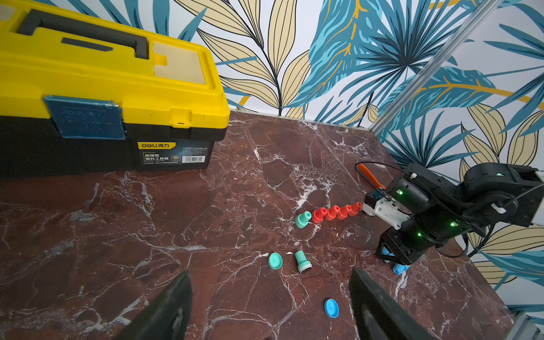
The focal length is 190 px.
**Question:** Explaining to a person looking back at the camera: is the teal cap located at 274,259 on their left or right relative to the handle located at 85,29? Answer in JSON.
**Answer:** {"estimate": "left"}

**Question:** An instruction says 'move ___ from the teal cap located at 274,259 to reach the handle located at 85,29' in the camera's view. Which word would make it wrong, left or right? Answer in JSON.
**Answer:** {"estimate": "right"}

